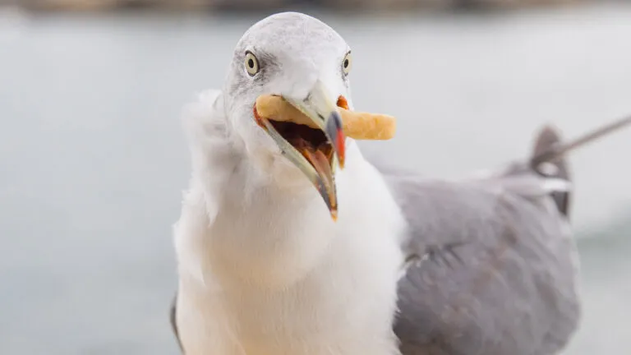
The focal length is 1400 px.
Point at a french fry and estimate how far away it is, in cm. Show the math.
Position in the image: (348, 118)
Endpoints: (256, 105), (394, 130)
Size in pixels = √((394 − 256)² + (130 − 105)²) = 140 px
Physical size ≈ 7.0 cm
Distance from the camera = focal length × physical size ÷ size in pixels = 1400 × 7.0 ÷ 140 = 70.0 cm
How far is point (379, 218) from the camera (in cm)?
88.4
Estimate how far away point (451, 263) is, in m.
0.957
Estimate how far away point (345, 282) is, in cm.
84.3
